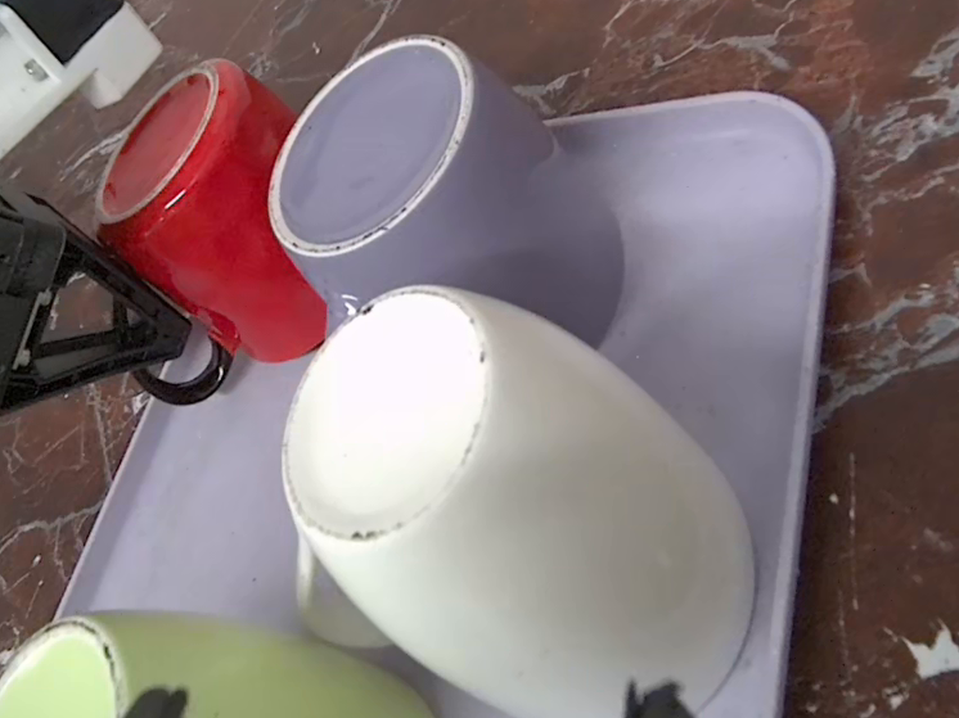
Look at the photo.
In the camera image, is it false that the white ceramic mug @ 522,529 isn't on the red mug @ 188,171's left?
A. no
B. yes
A. no

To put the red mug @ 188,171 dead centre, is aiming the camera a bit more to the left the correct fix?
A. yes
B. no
A. yes

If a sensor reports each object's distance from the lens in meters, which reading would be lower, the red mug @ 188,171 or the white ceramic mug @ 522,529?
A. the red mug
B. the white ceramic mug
B. the white ceramic mug

